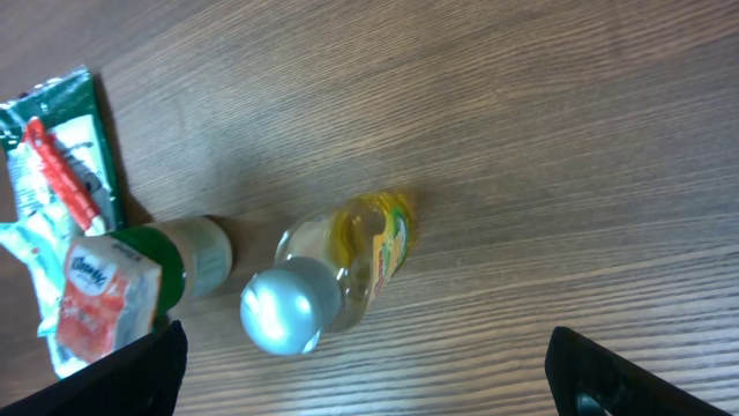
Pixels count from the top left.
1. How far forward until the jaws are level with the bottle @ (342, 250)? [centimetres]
6.6 centimetres
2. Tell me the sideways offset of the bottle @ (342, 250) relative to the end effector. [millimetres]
10 millimetres left
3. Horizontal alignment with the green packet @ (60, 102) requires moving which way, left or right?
left
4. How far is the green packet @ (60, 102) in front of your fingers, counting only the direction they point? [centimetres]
28.2 centimetres
